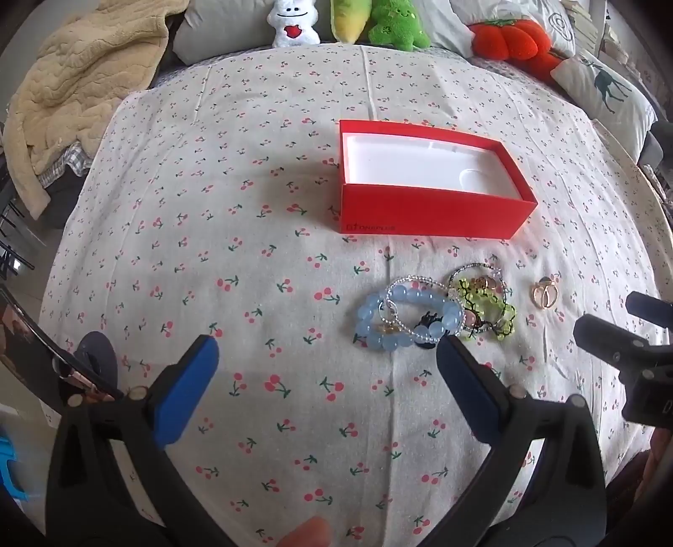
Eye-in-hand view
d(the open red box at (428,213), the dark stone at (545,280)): 14 centimeters.
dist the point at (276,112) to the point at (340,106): 9 centimeters.
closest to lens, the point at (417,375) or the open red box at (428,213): The point at (417,375).
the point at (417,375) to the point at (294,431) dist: 9 centimeters.
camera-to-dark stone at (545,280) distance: 17 centimeters.
